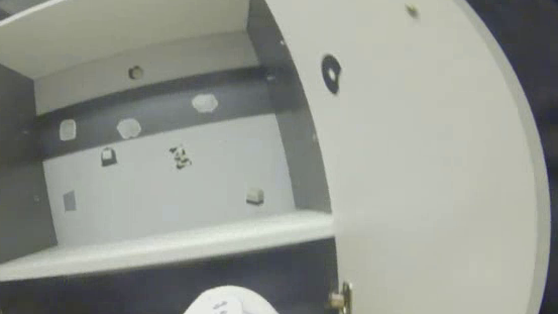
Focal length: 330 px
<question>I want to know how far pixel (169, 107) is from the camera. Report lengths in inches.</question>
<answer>~25.1 inches.</answer>
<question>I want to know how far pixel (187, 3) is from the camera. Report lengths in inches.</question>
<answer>~20.4 inches.</answer>
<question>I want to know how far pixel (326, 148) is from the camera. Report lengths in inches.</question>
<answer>~14.2 inches.</answer>
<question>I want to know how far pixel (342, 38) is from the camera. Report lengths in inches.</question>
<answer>~10.0 inches.</answer>
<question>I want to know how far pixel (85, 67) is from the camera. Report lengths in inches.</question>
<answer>~23.9 inches.</answer>
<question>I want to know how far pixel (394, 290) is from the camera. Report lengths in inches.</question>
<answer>~9.1 inches.</answer>
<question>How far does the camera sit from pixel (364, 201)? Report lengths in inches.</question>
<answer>~11.2 inches.</answer>
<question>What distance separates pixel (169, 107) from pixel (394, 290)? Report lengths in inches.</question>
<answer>~22.2 inches.</answer>
